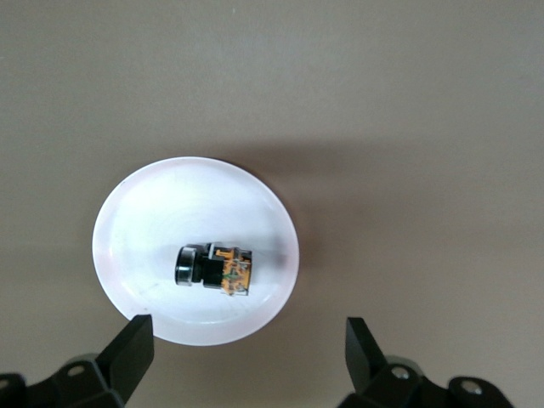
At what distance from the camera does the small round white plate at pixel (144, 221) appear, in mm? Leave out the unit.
305

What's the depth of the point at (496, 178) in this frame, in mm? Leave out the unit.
301

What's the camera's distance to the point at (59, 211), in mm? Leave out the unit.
303

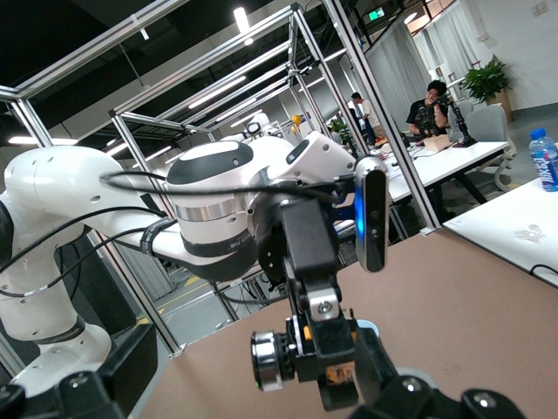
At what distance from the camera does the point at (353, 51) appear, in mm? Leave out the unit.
1169

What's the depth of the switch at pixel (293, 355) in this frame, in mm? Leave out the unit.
262

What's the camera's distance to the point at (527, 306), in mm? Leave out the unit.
722

